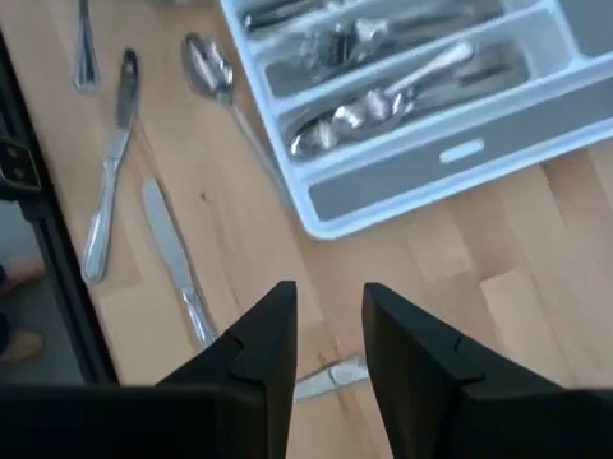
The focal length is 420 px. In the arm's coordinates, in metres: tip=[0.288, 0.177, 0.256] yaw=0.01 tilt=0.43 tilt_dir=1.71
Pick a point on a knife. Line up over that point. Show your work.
Knife: pixel (164, 231)
Spot straight below the gripper: (326, 271)
Offset right in the image ~ -0.145 m
Offset up in the image ~ 0.035 m
Image right, in the arm's axes = (cos(yaw), sin(yaw)) = (cos(0.01), sin(0.01)) = (1.000, 0.010)
Image up, in the arm's axes = (-sin(yaw), cos(yaw)) = (-0.010, 1.000)
Move = offset right * image right + offset up * image up = -0.145 * (1.000, 0.010) + 0.035 * (-0.010, 1.000) = (-0.145, 0.034) m
Target = tip + move = (0.288, 0.177) + (-0.145, 0.034) = (0.143, 0.211) m
Distance to move = sqrt((-0.145)**2 + 0.034**2) = 0.149 m
Lined up before moving (within 0.02 m)? 0.149 >= 0.02, so no
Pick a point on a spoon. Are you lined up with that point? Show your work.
Spoon: pixel (207, 65)
Spot straight below the gripper: (326, 271)
Offset right in the image ~ -0.105 m
Offset up in the image ~ 0.182 m
Image right, in the arm's axes = (cos(yaw), sin(yaw)) = (cos(0.01), sin(0.01)) = (1.000, 0.010)
Image up, in the arm's axes = (-sin(yaw), cos(yaw)) = (-0.010, 1.000)
Move = offset right * image right + offset up * image up = -0.105 * (1.000, 0.010) + 0.182 * (-0.010, 1.000) = (-0.107, 0.181) m
Target = tip + move = (0.288, 0.177) + (-0.107, 0.181) = (0.181, 0.358) m
Distance to move = sqrt((-0.107)**2 + 0.181**2) = 0.210 m
Lined up (within 0.02 m)? 0.210 >= 0.02, so no
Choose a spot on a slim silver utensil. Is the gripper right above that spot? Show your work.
Slim silver utensil: pixel (96, 253)
Spot straight below the gripper: (326, 271)
Offset right in the image ~ -0.205 m
Offset up in the image ~ 0.015 m
Image right, in the arm's axes = (cos(yaw), sin(yaw)) = (cos(0.01), sin(0.01)) = (1.000, 0.010)
Image up, in the arm's axes = (-sin(yaw), cos(yaw)) = (-0.010, 1.000)
Move = offset right * image right + offset up * image up = -0.205 * (1.000, 0.010) + 0.015 * (-0.010, 1.000) = (-0.205, 0.013) m
Target = tip + move = (0.288, 0.177) + (-0.205, 0.013) = (0.083, 0.190) m
Distance to move = sqrt((-0.205)**2 + 0.013**2) = 0.205 m
Lined up (within 0.02 m)? 0.205 >= 0.02, so no
